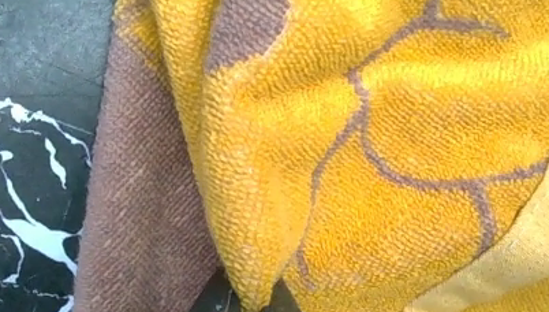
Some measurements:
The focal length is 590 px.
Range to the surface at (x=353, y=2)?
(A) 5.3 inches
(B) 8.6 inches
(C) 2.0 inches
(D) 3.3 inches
A

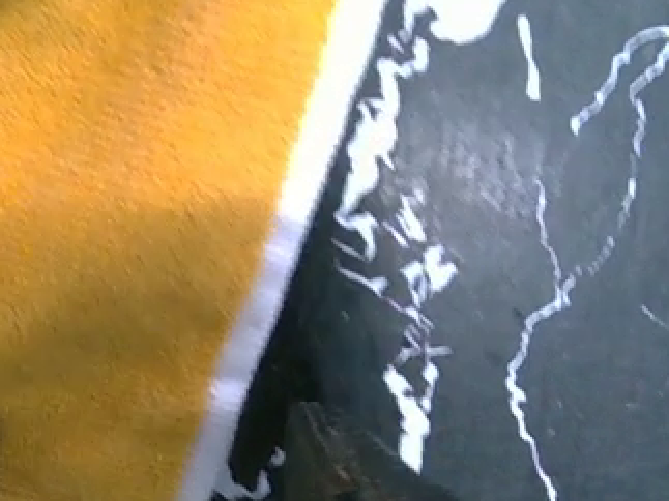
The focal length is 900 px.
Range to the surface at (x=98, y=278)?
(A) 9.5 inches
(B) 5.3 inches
B

